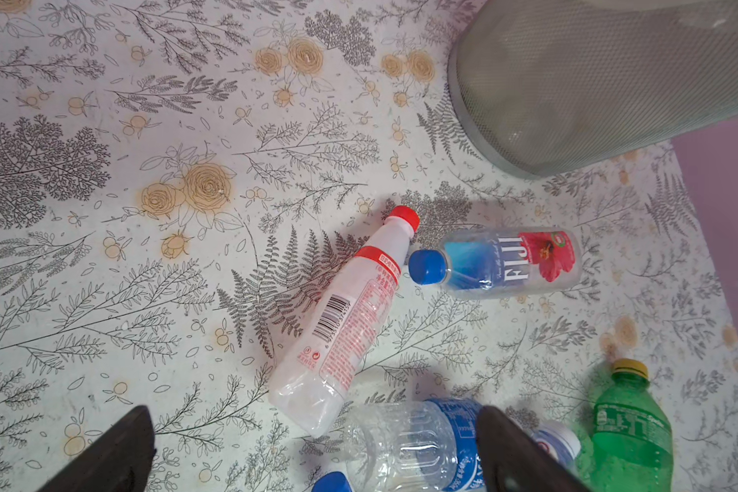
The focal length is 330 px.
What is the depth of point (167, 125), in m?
0.30
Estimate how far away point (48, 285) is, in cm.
24.8
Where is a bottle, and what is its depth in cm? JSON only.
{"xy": [310, 383], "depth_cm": 23.2}
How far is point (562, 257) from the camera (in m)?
0.32
